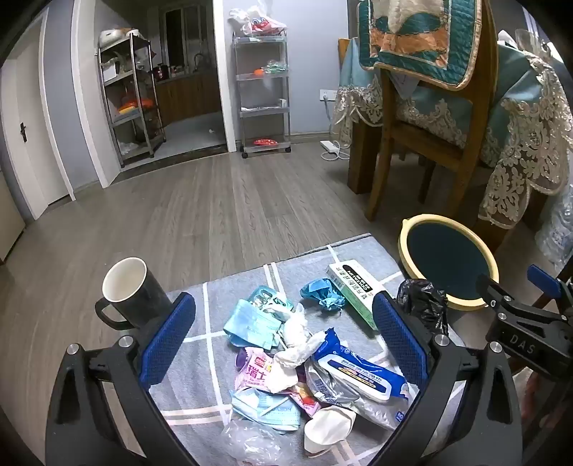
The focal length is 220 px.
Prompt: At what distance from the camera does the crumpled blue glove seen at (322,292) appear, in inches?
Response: 12.3

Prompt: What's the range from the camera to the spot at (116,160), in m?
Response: 1.513

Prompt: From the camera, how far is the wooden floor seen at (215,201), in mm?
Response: 1023

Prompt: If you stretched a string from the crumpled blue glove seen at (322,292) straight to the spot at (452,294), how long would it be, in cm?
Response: 43.0

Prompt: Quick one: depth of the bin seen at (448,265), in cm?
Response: 46.5

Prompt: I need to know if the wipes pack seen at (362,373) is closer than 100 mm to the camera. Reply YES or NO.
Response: NO.

